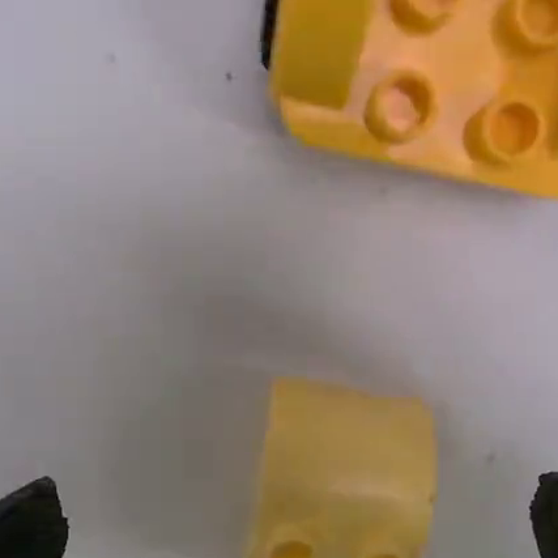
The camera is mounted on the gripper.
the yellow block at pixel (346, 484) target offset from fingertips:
1cm right, 1cm up and 1cm back
